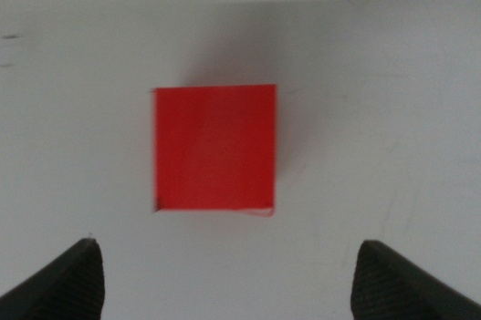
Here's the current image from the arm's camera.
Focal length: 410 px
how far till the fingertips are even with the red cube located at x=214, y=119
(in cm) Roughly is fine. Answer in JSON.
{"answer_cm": 6}
